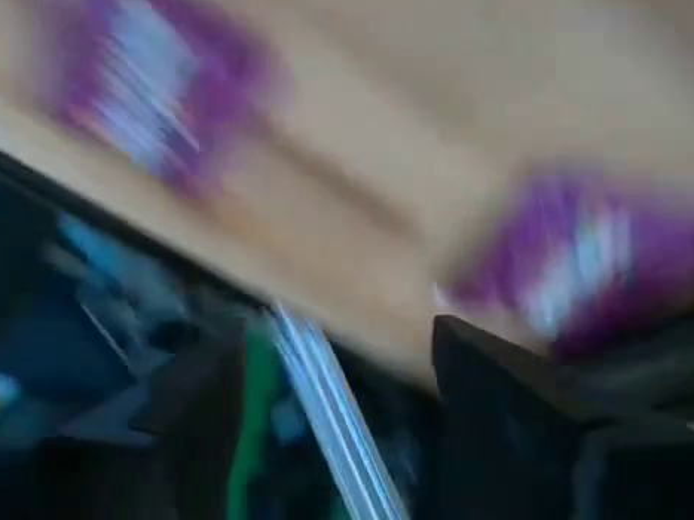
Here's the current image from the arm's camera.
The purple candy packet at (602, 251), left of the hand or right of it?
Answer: right
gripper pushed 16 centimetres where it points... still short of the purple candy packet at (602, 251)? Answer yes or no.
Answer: no
